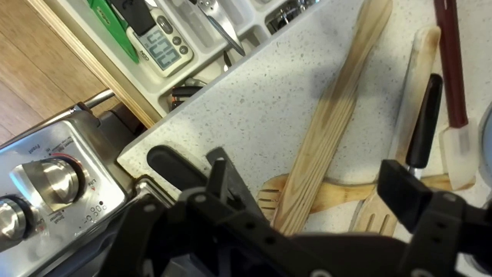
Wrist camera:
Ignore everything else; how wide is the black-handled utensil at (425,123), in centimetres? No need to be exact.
2 centimetres.
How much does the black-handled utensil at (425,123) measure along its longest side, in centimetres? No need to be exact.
11 centimetres.
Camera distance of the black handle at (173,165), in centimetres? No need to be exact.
29 centimetres.
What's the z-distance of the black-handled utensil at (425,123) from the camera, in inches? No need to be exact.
13 inches.
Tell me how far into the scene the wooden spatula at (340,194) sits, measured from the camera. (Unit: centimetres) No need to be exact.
36 centimetres.
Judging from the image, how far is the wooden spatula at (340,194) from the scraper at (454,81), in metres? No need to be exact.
0.18 metres.
